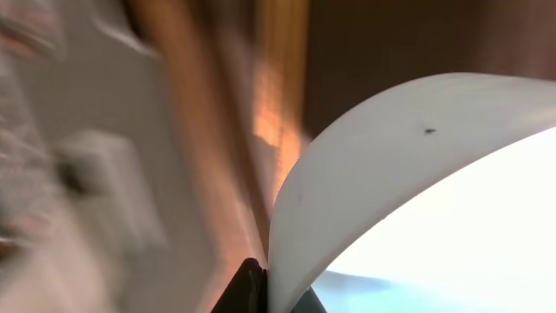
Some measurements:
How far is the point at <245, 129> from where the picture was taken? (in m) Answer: Looks like 0.183 meters.
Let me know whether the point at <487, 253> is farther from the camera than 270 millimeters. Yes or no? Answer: No
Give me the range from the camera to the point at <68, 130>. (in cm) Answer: Somewhere near 11.6 centimeters.
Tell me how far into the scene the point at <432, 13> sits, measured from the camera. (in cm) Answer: Maybe 15.9 centimeters.
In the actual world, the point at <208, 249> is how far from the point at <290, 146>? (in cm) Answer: roughly 8.3 centimeters
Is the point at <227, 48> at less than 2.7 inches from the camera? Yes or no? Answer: No
